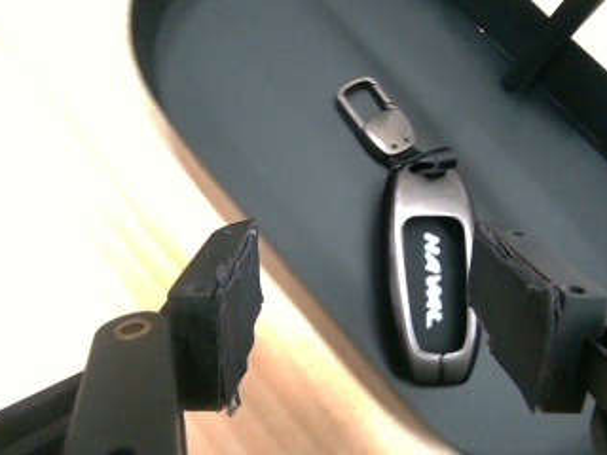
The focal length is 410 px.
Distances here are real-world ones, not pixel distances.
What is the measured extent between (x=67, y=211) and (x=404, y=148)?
15.0 cm

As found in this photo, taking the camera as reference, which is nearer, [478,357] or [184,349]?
[184,349]

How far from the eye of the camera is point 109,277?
6.94 inches

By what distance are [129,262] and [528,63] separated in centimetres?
19.4

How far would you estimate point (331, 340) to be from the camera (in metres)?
0.17

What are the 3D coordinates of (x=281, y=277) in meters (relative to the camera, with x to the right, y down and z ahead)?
(-0.009, 0.021, 0.176)

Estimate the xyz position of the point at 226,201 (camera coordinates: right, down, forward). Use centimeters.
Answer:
(-3.3, -1.1, 18.4)

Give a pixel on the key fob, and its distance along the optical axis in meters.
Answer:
(431, 275), 0.163 meters

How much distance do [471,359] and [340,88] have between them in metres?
0.13

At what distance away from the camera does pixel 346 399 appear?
0.16 m

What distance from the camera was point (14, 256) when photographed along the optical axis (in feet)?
0.59

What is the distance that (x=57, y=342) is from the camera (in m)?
0.17

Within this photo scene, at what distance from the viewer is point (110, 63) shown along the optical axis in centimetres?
20.0

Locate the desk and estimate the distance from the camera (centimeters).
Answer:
(50, 190), 18.6 centimeters

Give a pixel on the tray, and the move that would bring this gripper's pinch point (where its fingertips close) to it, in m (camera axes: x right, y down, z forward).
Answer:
[277, 114], offset (-0.028, -0.059, 0.081)

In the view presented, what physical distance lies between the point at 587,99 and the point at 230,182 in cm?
16.6

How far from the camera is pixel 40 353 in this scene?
0.17 meters

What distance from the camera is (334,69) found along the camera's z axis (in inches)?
7.80

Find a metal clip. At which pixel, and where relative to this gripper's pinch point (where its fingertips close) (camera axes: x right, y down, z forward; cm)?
(378, 118), offset (1.9, -5.7, 7.7)

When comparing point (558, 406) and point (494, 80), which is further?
point (494, 80)
